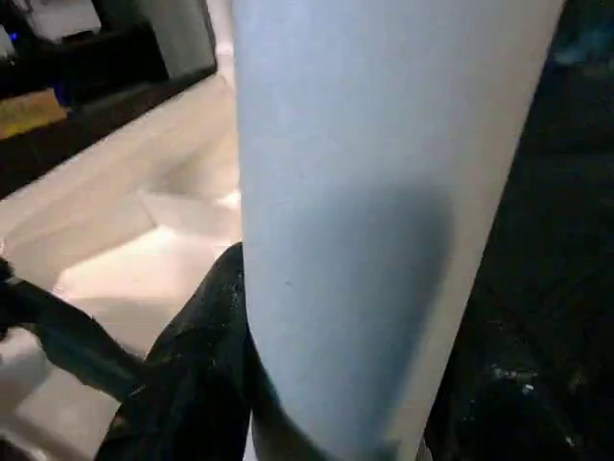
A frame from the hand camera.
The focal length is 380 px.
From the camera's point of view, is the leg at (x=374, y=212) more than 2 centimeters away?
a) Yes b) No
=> a)
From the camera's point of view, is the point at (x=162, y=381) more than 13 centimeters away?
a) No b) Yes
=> a)
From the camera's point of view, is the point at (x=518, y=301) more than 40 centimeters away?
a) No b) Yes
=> a)
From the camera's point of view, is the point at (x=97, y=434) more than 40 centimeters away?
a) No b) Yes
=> a)
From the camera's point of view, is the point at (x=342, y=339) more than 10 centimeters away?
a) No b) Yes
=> a)
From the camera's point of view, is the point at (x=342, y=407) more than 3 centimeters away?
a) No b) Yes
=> b)
